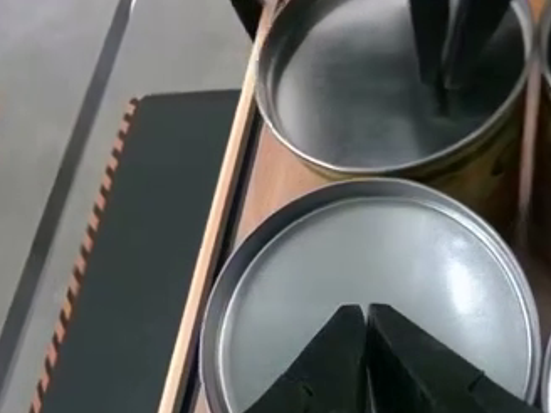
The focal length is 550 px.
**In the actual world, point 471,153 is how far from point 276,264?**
5.0 centimetres.

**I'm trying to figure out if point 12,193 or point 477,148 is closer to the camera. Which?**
Point 477,148.

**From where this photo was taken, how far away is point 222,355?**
11.6 centimetres.

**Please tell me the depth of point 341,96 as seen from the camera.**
13.5 centimetres.

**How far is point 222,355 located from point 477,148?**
7.2 centimetres.

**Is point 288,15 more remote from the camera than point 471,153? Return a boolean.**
True

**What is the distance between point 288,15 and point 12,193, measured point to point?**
182.7 centimetres.

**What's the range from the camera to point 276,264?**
12.0 centimetres.

